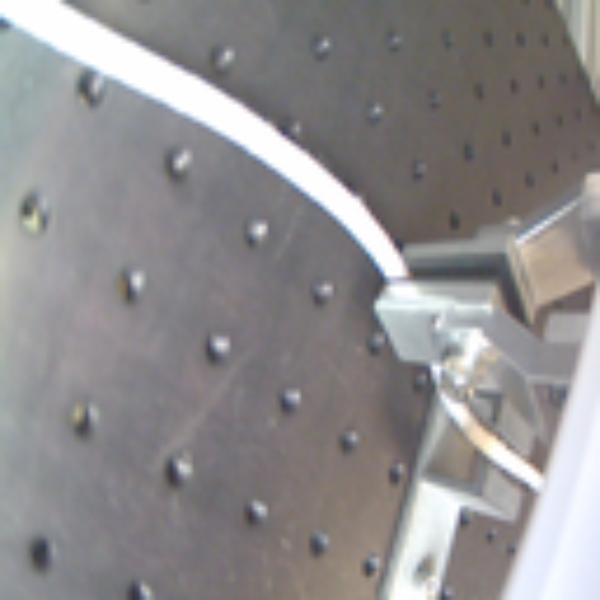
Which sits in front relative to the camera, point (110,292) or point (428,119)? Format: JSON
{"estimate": "point (110,292)"}
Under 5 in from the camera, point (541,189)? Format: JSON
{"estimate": false}
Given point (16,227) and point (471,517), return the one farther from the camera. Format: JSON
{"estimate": "point (471,517)"}
